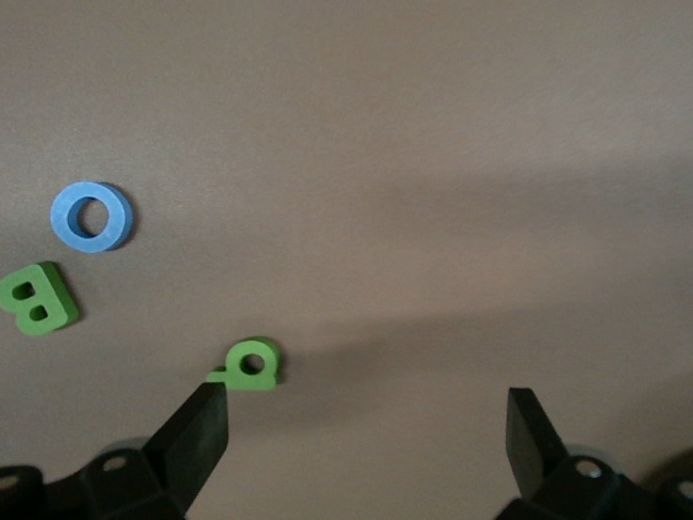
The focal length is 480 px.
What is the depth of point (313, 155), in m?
0.23
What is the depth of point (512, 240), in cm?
23.9
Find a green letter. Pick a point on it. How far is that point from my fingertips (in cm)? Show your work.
Where the fingertips would meet: pixel (367, 410), depth ≈ 16.4 cm
Green letter: pixel (33, 292), depth ≈ 22.3 cm
Forward = object depth − fingertip depth = 22.3 − 16.4 = 5.9 cm
Right of the fingertips ≈ -16.1 cm
Down from the fingertips ≈ -3.3 cm
Straight-line distance = √(forward² + right² + down²) = √(5.9² + (-16.1)² + (-3.3)²) = 17.5 cm
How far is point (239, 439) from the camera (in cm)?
23.6
